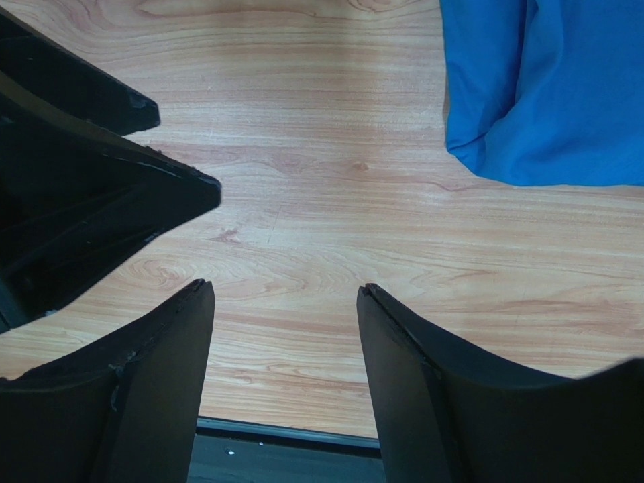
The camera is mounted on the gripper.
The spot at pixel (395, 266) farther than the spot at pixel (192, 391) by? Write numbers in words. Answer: twenty centimetres
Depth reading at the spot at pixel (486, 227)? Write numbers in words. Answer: thirty centimetres
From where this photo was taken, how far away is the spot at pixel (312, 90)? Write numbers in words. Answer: twenty-seven centimetres
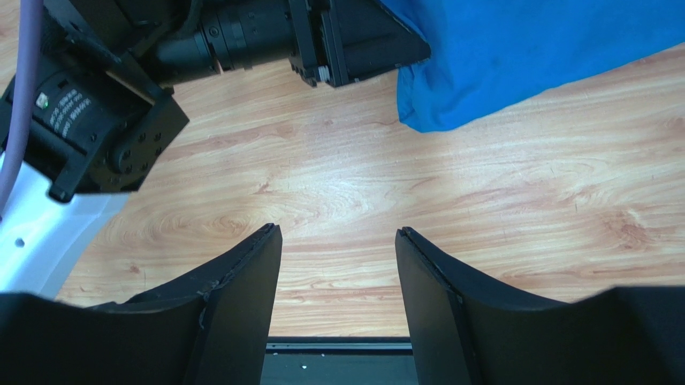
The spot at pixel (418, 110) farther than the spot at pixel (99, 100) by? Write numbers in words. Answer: eleven centimetres
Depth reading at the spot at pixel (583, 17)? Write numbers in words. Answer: twenty-five centimetres
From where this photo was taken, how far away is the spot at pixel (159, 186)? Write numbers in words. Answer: forty-four centimetres
